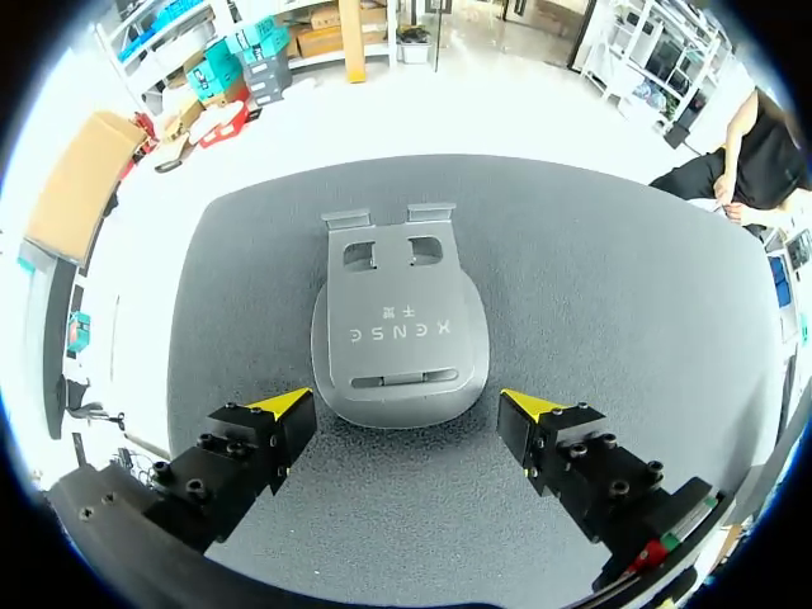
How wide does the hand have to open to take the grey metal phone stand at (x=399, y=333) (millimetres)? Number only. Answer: 83
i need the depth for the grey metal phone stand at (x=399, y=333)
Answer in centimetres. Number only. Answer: 10.4
